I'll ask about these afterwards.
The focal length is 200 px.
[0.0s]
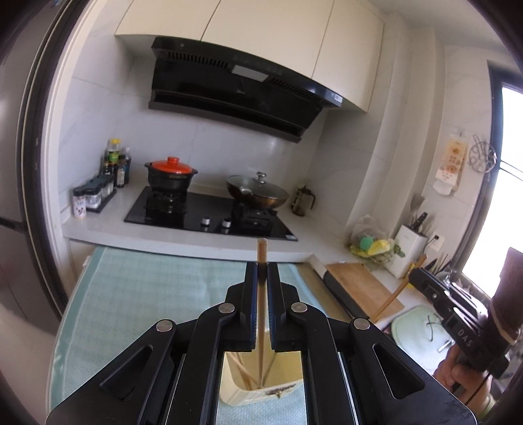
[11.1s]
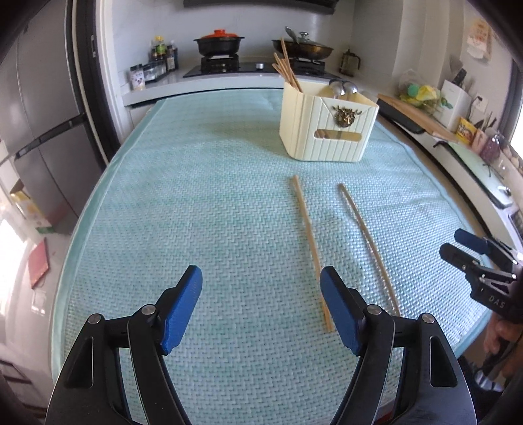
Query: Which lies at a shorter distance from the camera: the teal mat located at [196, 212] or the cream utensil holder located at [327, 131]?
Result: The teal mat
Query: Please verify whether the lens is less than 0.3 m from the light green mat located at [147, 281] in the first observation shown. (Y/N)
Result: N
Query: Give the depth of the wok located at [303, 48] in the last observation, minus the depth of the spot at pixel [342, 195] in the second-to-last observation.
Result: -0.362 m
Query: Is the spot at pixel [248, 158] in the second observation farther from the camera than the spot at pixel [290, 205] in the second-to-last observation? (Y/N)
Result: N
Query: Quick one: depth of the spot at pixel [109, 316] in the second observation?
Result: 0.158 m
